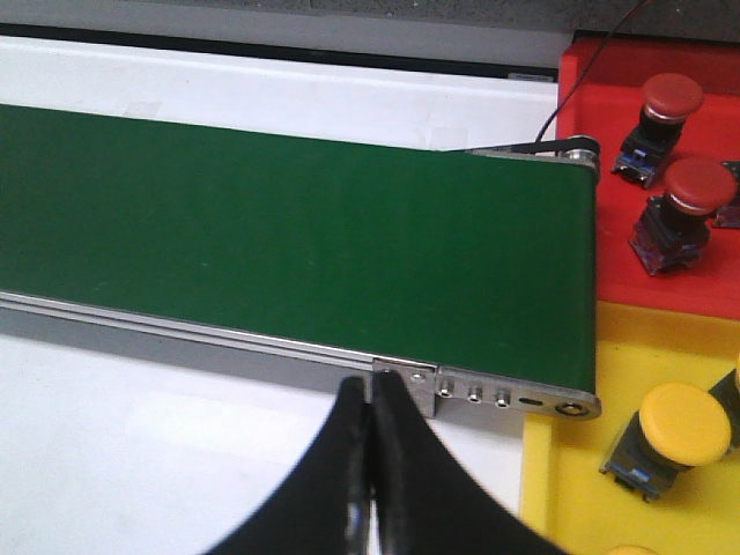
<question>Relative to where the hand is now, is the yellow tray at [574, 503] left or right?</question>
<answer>right</answer>
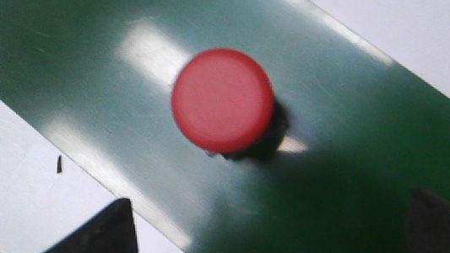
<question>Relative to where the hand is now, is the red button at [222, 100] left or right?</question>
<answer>left</answer>
